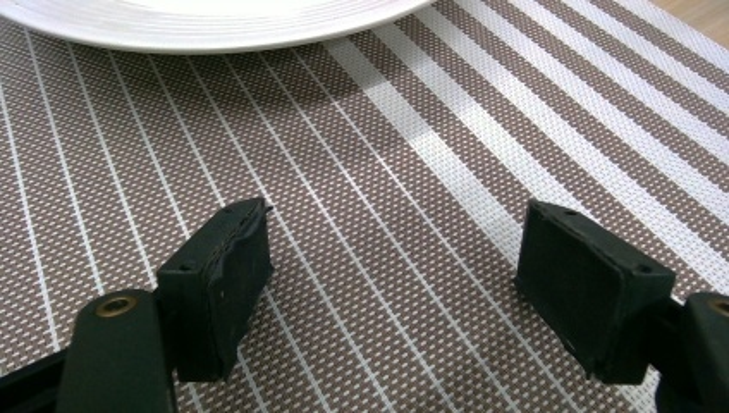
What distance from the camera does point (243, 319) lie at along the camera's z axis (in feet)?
0.248

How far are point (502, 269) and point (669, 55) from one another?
13.2 centimetres

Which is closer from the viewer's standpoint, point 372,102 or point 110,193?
point 110,193

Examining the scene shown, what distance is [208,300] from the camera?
62 millimetres

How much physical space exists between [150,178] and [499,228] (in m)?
0.111

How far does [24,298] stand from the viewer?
0.099 meters

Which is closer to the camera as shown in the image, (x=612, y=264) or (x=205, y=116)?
(x=612, y=264)

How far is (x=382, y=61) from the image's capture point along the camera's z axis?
0.490 feet

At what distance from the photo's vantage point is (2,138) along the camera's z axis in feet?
0.408

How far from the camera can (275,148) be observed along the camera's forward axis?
0.413ft

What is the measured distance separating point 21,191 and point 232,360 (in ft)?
0.322

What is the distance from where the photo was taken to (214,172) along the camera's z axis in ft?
0.395

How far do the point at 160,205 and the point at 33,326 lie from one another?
0.140 ft

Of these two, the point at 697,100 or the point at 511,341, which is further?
the point at 697,100

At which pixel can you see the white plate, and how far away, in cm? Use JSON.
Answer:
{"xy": [214, 21], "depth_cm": 11.8}

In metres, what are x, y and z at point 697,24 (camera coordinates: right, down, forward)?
(0.151, -0.083, 0.169)

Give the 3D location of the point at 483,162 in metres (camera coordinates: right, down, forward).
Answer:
(0.040, -0.015, 0.126)

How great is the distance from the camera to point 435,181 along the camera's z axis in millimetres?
121
